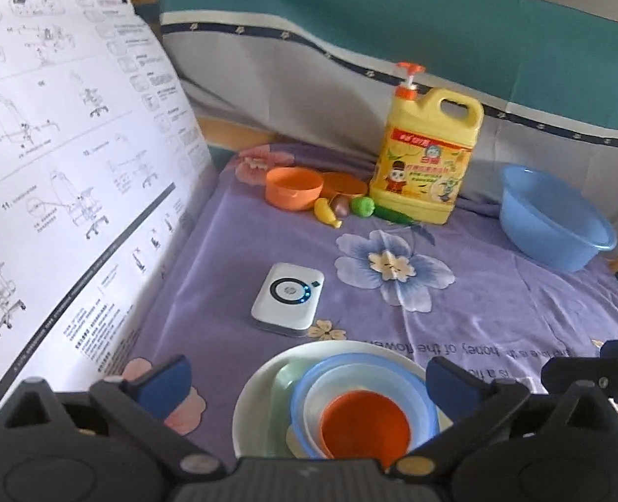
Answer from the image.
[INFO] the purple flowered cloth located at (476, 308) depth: 439 millimeters.
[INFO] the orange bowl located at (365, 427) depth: 242 millimeters.
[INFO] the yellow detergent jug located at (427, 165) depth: 554 millimeters.
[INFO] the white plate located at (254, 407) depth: 267 millimeters.
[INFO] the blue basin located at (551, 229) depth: 509 millimeters.
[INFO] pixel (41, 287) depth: 265 millimeters.
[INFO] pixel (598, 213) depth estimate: 594 millimeters.
